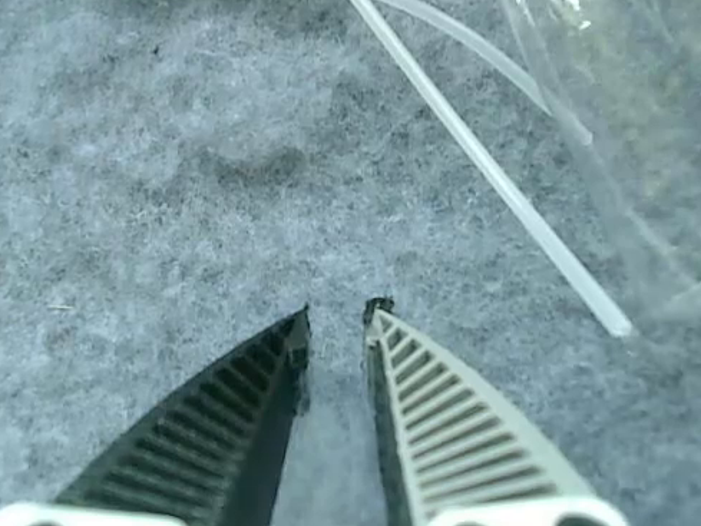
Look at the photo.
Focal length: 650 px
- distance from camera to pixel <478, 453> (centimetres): 10
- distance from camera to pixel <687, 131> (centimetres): 12
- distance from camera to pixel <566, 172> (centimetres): 13
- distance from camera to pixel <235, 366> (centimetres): 11
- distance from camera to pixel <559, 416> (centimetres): 13
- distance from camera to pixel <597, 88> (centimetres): 13
